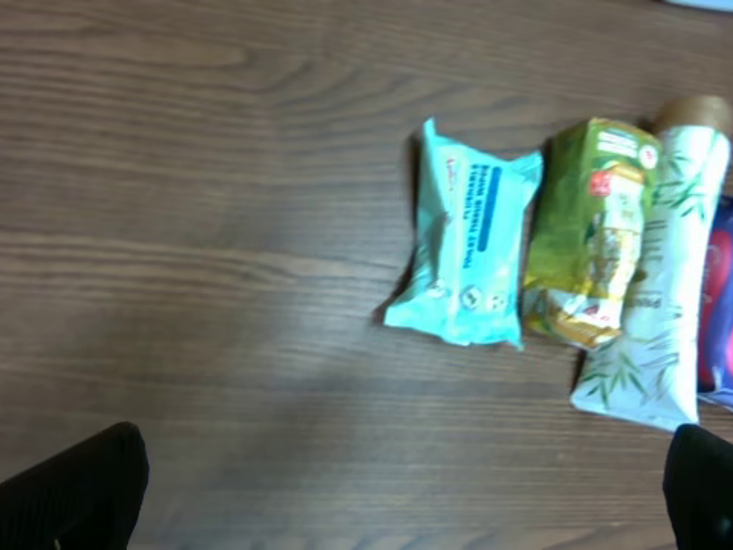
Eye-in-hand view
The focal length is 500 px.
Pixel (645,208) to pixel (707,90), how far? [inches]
6.0
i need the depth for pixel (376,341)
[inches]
11.8
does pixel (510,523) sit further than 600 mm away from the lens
No.
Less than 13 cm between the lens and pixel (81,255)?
No.
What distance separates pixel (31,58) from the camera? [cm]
28.5
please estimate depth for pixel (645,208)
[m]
0.282
